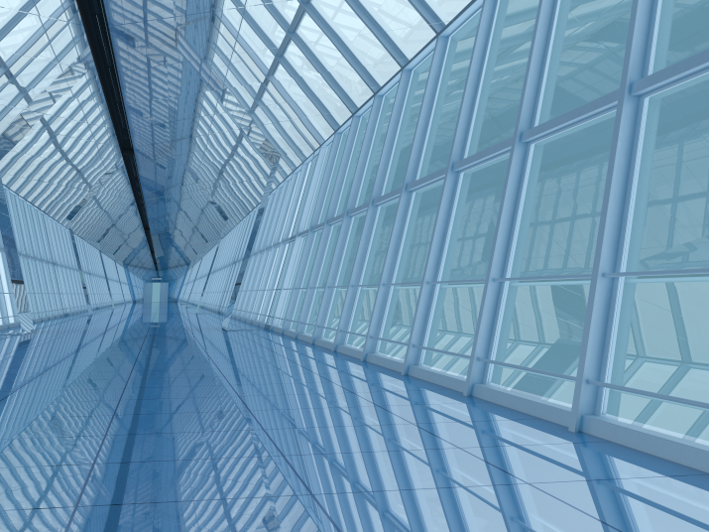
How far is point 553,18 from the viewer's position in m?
8.11

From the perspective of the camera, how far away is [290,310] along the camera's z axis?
1962cm

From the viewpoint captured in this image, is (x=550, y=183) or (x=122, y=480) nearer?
(x=122, y=480)

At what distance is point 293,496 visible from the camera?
4131 mm

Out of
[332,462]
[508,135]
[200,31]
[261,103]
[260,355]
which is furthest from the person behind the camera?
[508,135]

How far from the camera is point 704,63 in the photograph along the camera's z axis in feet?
17.1

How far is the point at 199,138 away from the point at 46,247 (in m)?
23.2

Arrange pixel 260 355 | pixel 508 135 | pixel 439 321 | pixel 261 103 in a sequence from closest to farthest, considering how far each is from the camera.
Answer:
1. pixel 260 355
2. pixel 261 103
3. pixel 439 321
4. pixel 508 135

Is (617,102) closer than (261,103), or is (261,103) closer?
(617,102)

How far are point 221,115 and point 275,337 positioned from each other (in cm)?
500

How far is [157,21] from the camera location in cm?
870

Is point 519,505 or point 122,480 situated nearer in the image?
point 519,505

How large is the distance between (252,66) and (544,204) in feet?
72.3

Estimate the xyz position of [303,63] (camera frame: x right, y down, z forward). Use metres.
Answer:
(-0.73, -2.89, 12.13)

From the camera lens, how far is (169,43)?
9.63 metres

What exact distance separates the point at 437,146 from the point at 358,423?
23992mm

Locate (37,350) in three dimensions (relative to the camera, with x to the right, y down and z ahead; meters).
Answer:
(-5.17, 1.33, 14.48)

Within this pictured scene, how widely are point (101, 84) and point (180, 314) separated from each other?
29.4 metres

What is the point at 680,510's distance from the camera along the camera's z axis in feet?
12.7

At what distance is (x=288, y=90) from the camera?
13.9 meters

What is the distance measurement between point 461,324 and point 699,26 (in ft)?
78.8

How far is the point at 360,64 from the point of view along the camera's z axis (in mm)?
13022

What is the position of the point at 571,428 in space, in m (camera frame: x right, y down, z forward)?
(1.36, 0.96, 5.90)
